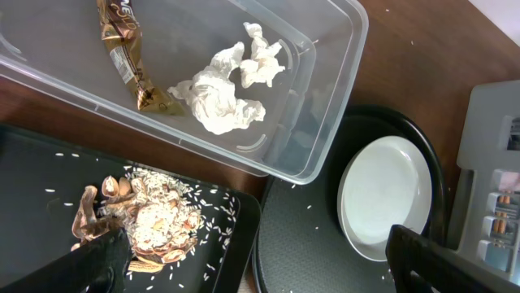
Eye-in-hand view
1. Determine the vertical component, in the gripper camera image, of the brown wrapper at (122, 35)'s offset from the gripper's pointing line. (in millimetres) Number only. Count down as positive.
-59
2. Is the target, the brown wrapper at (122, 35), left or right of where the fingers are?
left
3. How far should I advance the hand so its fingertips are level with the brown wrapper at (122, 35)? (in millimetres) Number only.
182
